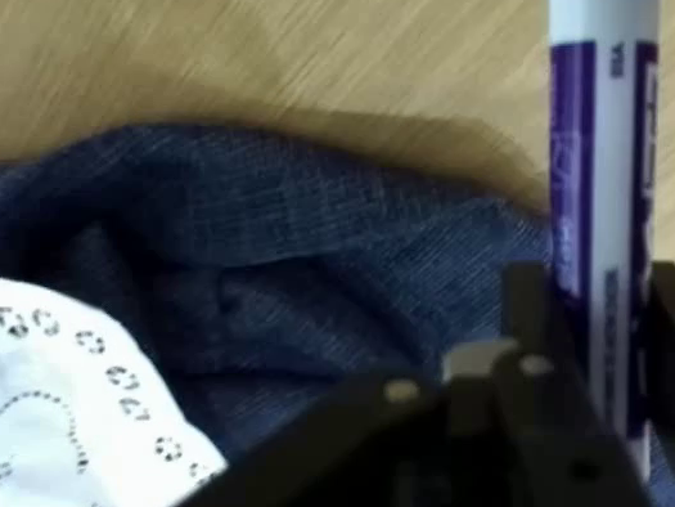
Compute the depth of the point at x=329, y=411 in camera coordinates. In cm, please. 11.6 cm.
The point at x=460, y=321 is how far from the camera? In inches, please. 14.8 in.
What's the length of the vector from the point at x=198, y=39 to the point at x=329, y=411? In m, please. 0.256 m.
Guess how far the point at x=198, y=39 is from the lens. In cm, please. 34.8 cm.
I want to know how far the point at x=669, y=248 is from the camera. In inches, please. 13.4 in.
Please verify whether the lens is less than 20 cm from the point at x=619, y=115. Yep.
